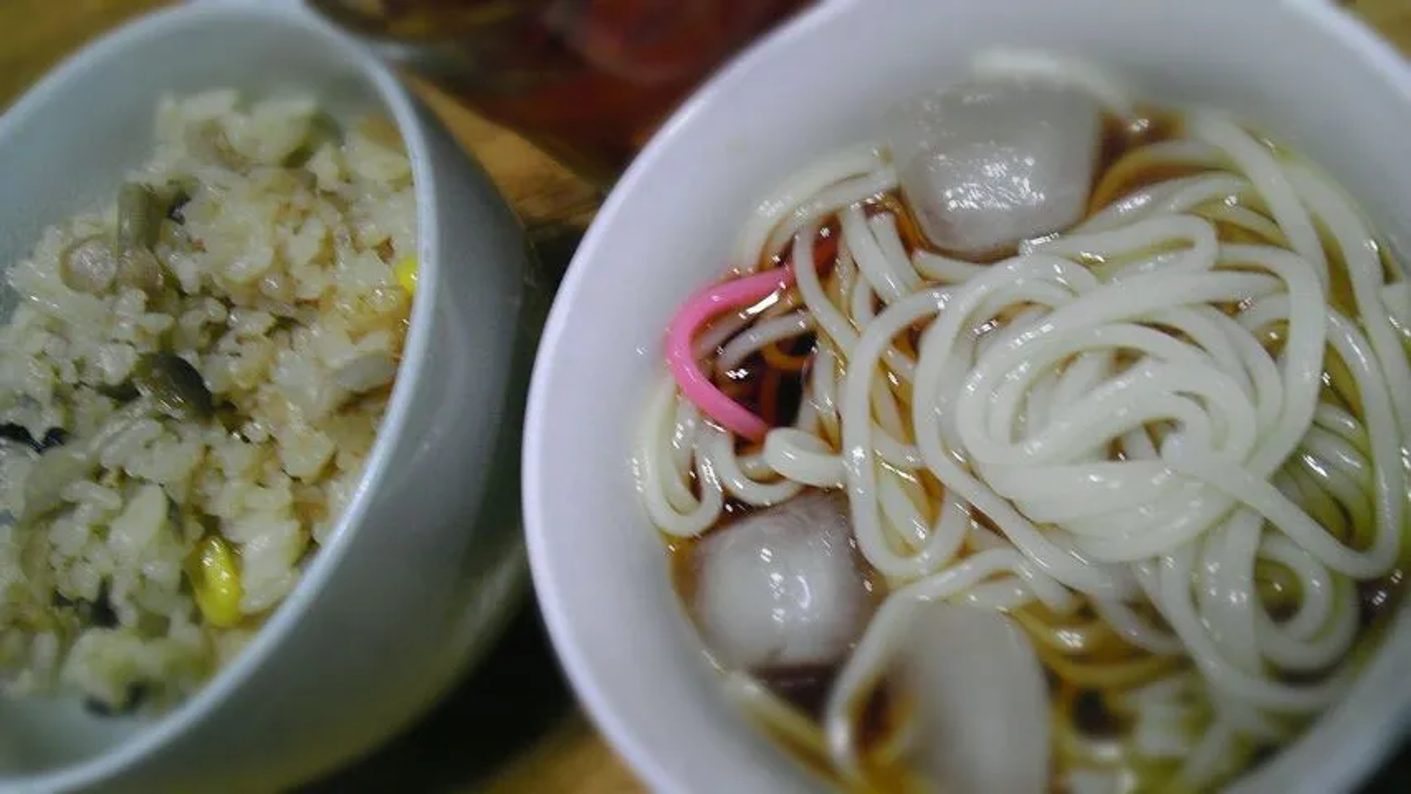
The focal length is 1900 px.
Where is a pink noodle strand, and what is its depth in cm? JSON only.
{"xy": [695, 323], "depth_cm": 26.5}
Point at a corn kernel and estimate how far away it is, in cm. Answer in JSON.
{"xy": [215, 581], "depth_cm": 26.1}
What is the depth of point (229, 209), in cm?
27.3
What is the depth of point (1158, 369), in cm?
24.6
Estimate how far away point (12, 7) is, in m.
0.35
